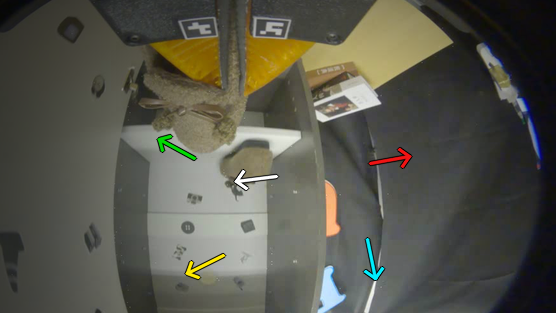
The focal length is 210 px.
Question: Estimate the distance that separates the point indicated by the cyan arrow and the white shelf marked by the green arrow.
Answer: Around 1.35 m, point to point.

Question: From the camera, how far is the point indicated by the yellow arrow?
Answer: It's 0.47 m away.

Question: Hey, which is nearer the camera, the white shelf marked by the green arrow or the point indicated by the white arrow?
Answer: Should be the white shelf marked by the green arrow.

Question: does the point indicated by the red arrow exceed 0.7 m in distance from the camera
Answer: yes

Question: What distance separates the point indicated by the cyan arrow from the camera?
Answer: About 0.96 m.

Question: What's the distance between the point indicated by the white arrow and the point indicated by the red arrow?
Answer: They're about 0.88 m apart.

